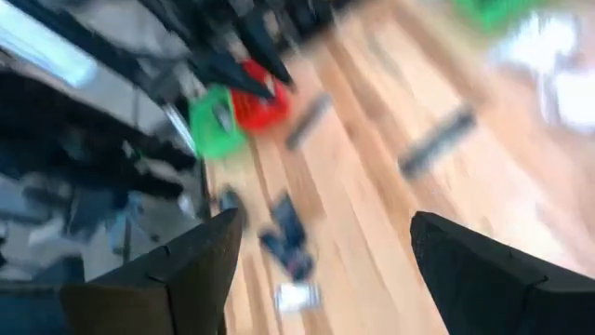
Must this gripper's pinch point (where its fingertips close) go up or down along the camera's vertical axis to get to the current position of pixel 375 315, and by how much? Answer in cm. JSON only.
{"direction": "down", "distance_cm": 17.4}

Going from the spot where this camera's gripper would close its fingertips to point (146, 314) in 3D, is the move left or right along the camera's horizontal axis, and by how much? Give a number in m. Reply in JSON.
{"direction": "left", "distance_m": 0.037}

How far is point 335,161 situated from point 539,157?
0.916 ft

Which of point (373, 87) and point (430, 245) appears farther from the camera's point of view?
point (373, 87)

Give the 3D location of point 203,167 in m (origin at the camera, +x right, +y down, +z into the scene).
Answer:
(-0.218, -0.003, 0.698)

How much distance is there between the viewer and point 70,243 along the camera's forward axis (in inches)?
68.22

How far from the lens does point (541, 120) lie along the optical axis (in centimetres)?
38.5

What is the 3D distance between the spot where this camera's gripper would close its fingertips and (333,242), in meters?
0.369

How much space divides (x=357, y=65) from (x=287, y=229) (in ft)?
1.112

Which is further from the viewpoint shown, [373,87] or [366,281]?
[373,87]

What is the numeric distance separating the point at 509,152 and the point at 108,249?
2263mm

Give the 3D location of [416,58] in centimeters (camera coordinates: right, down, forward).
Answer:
(20.6, -19.1, 52.2)

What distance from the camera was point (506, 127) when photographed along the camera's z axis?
15.90 inches

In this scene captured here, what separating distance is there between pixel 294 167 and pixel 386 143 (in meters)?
0.172

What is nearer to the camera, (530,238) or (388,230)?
(530,238)

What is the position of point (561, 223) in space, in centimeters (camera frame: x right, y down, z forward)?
(29.5, 6.2, 33.5)

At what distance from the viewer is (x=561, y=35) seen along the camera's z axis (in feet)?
1.275

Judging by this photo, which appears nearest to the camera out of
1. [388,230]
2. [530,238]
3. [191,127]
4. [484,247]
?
[484,247]

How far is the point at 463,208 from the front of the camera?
0.391 m

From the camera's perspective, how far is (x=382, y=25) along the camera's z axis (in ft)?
1.945

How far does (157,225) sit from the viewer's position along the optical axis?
6.590 feet

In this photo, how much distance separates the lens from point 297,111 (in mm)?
618

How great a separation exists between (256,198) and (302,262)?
0.166 metres

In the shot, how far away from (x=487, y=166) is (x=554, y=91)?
12.3 centimetres

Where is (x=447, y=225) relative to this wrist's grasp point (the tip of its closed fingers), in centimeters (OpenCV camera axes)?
(3.4, -0.2, -2.0)

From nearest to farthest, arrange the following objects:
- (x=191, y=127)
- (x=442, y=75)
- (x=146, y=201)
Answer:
(x=442, y=75), (x=191, y=127), (x=146, y=201)

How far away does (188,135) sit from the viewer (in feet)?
2.301
